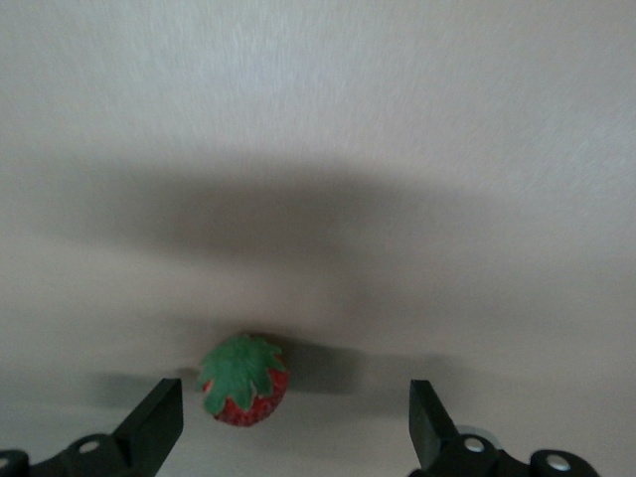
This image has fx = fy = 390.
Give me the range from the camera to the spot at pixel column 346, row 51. 126 mm
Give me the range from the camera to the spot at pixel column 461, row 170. 142 mm
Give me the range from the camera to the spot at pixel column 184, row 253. 138 mm
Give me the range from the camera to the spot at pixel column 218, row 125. 128 mm
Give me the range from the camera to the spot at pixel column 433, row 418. 119 mm
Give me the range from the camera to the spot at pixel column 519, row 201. 148 mm
